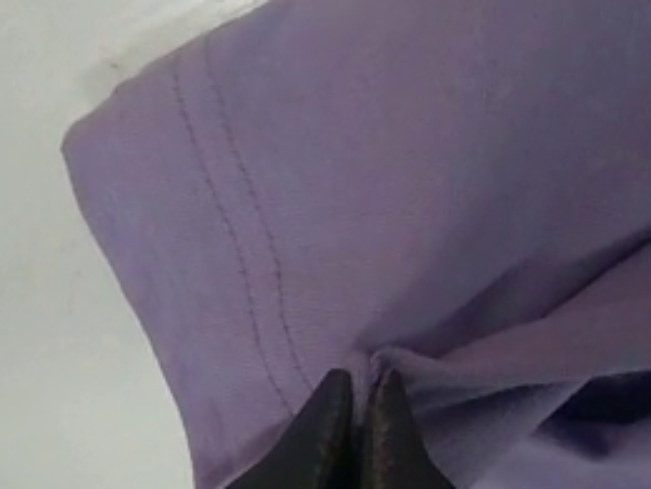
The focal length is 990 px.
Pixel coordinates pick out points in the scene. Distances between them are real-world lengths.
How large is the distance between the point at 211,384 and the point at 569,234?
0.254ft

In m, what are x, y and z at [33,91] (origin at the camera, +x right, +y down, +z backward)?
(-0.056, -0.029, -0.195)

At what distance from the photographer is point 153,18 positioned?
0.180 m

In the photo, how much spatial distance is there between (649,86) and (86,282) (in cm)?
12.5

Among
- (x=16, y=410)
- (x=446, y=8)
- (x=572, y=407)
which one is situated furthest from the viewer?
(x=16, y=410)

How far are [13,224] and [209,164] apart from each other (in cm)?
6.0

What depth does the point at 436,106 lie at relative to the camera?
0.497ft

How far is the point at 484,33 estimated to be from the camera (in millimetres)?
145

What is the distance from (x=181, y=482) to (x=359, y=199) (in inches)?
3.95

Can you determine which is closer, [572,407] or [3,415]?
[572,407]

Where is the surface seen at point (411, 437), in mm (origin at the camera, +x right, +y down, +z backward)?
(10, 22, -113)

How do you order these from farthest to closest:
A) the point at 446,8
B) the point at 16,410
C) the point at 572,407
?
the point at 16,410 → the point at 572,407 → the point at 446,8

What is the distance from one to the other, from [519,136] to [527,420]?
0.048 meters

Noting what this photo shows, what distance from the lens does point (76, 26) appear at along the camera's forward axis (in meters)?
0.185

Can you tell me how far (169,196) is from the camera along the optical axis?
179 mm

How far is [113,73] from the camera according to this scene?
0.615 ft

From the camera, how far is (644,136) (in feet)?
0.471

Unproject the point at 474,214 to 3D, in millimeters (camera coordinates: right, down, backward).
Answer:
(24, -5, -156)

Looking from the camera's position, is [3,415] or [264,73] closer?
[264,73]

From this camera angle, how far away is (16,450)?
24.2 centimetres

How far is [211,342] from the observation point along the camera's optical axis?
18.8 cm

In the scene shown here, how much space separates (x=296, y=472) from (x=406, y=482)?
1.2 centimetres
